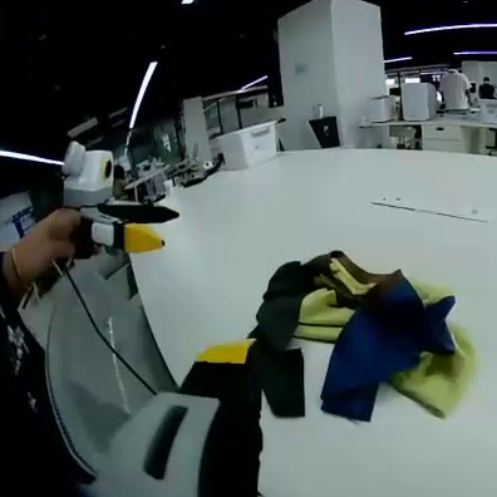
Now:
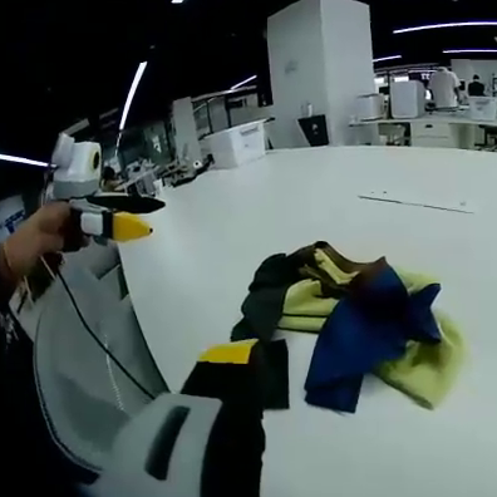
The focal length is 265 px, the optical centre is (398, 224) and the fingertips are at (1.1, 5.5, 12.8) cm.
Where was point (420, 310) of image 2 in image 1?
[435, 322]
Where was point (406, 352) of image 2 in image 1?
[419, 362]
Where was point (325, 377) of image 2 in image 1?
[341, 386]
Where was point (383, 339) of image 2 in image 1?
[398, 350]
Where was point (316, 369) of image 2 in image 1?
[333, 379]
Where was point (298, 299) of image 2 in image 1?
[313, 308]
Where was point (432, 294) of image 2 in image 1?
[447, 307]
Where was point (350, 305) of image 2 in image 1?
[366, 316]
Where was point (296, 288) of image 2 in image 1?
[312, 297]
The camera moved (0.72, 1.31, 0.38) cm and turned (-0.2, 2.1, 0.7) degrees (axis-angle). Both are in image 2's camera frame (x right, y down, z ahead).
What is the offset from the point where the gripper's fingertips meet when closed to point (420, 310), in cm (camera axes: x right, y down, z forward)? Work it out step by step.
In image 1: (435, 322)
Lens distortion: too large to triangulate
Estimated depth ≈ 24.3 cm
Right of the camera ≈ 2.2 cm
Down from the camera ≈ 8.2 cm
From the fingertips = (right, down, depth) − fingertips = (2.2, 8.2, 24.3) − (1.1, 5.5, 12.8) = (1.1, 2.7, 11.5) cm
Between the fingers? no
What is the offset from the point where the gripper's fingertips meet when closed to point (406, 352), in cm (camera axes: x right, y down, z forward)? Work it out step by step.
In image 1: (419, 362)
Lens distortion: too large to triangulate
Estimated depth ≈ 23.2 cm
Right of the camera ≈ 0.7 cm
Down from the camera ≈ 12.2 cm
From the fingertips = (right, down, depth) − fingertips = (0.7, 12.2, 23.2) − (1.1, 5.5, 12.8) = (-0.4, 6.7, 10.4) cm
Between the fingers? no
